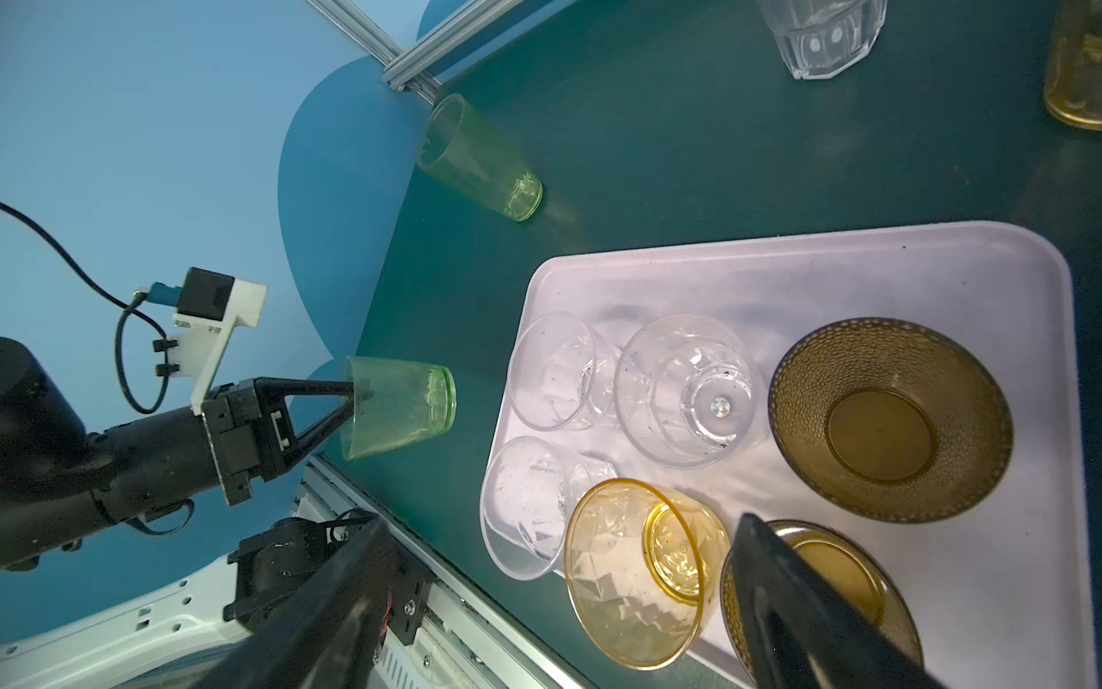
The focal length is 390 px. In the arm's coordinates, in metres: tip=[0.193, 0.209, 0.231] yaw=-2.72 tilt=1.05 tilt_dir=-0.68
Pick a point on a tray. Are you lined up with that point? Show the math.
Tray: pixel (989, 572)
Spot straight below the gripper: (762, 526)
Offset right in the picture ≈ 0.098 m
Offset up in the picture ≈ -0.018 m
Picture right, in the arm's axes = (cos(yaw), sin(yaw)) = (cos(-2.72), sin(-2.72)) = (-0.912, -0.409)
Picture up, in the arm's axes = (-sin(yaw), cos(yaw)) = (0.409, -0.912)
Move = offset right × picture right + offset up × picture up = 0.098 × (-0.912, -0.409) + (-0.018) × (0.409, -0.912) = (-0.097, -0.024) m
Target = tip + move = (0.193, 0.209) + (-0.097, -0.024) = (0.096, 0.185) m
Length of the move = √((-0.097)² + (-0.024)²) = 0.100 m
Lined up (within 0.02 m)? 0.100 ≥ 0.02, so no
